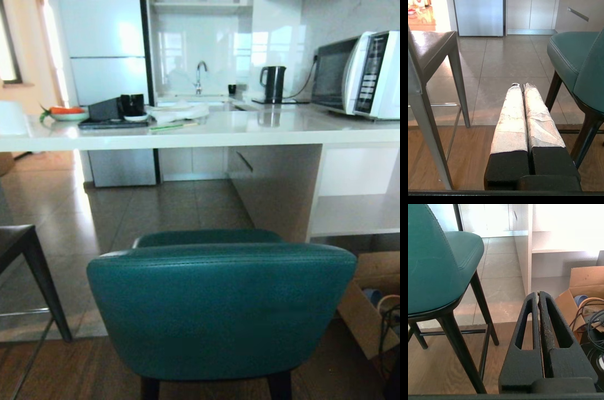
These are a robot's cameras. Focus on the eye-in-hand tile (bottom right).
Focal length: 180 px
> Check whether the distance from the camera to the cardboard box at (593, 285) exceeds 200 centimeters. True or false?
false
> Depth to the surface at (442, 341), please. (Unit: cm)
approx. 105.7 centimeters
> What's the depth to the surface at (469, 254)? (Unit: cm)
approx. 51.2 centimeters
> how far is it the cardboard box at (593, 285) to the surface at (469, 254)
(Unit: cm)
approx. 76.8 centimeters
